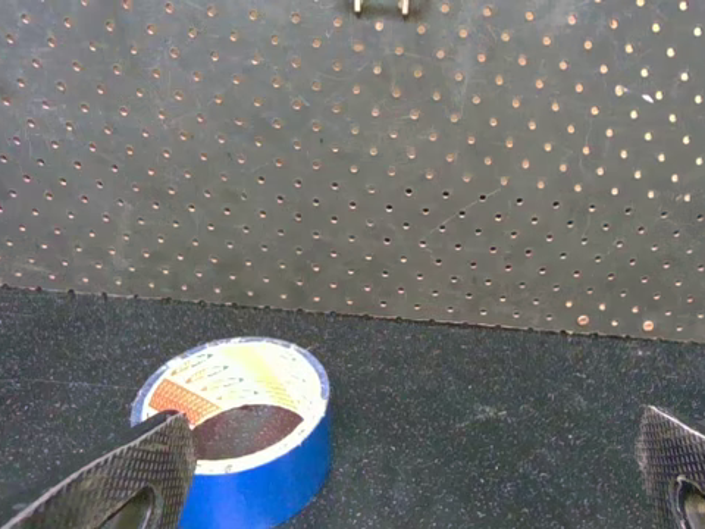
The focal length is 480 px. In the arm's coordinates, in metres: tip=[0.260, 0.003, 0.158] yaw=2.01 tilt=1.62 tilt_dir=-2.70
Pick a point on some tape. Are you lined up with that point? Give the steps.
Tape: at (235, 426)
Going straight down, the gripper lands: below the picture
Offset right in the picture: about -0.105 m
Offset up in the picture: about 0.118 m
Picture right, in the arm's axes = (cos(yaw), sin(yaw)) = (cos(2.01), sin(2.01)) = (-0.425, 0.905)
Picture up, in the arm's axes = (-sin(yaw), cos(yaw)) = (-0.905, -0.425)
Move = offset right * picture right + offset up * picture up = -0.105 * (-0.425, 0.905) + 0.118 * (-0.905, -0.425) = (-0.062, -0.145) m
Target = tip + move = (0.260, 0.003) + (-0.062, -0.145) = (0.198, -0.142) m
Length of the move = sqrt((-0.062)^2 + (-0.145)^2) = 0.158 m
Lined up (within 0.02 m)? 0.158 >= 0.02, so no
